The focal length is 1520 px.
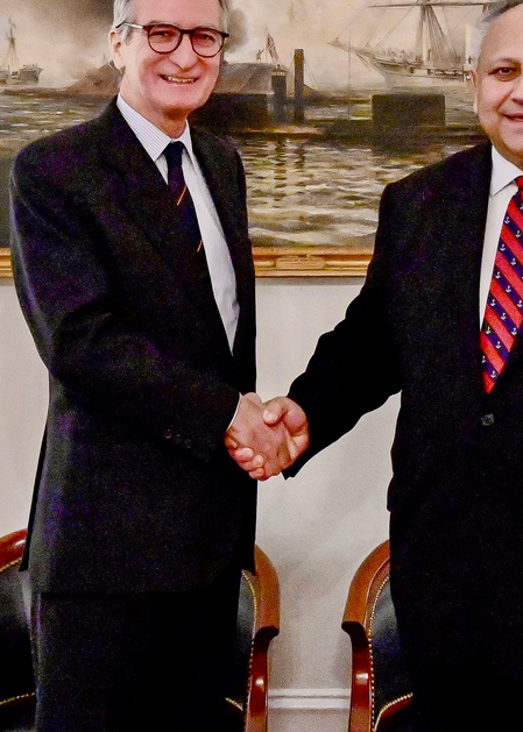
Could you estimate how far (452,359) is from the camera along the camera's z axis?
2.59 m

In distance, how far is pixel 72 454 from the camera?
256 centimetres

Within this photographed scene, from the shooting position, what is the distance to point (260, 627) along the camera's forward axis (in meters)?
3.26

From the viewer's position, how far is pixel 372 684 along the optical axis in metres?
3.39

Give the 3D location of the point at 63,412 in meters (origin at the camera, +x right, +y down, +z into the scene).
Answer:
(-0.33, 0.08, 2.58)

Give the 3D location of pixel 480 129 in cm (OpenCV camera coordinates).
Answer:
(53, -57, 368)

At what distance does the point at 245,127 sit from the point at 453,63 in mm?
521

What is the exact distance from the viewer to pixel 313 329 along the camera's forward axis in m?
3.70

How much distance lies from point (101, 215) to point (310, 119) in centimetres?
124

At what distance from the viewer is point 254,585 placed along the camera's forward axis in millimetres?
3537

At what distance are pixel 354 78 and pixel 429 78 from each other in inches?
7.0

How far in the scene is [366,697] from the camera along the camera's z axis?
322cm

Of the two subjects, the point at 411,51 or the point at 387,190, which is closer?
the point at 387,190

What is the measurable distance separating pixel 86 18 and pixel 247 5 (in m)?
0.38

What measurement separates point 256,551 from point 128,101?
1.33 m

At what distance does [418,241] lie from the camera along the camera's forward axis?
269 centimetres

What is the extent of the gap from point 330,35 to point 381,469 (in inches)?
41.6

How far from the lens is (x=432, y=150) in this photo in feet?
12.0

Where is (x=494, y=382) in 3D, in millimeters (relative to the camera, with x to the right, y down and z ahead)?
(394, 28, 2562)
